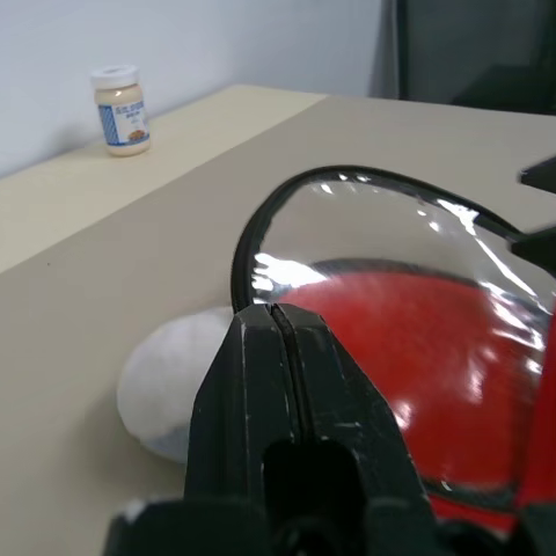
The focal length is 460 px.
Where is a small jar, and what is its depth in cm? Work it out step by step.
Position in the image: (118, 93)
Edges: (113, 67), (130, 154)
Span in pixels = sqrt((130 - 113)**2 + (154 - 67)**2) = 89 px
Actual span ~ 10.6 cm
Depth = focal length * actual span / span in pixels = 460 * 10.6 / 89 = 54.8 cm
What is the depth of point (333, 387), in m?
0.066
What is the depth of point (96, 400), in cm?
25.8
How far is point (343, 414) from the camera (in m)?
0.063
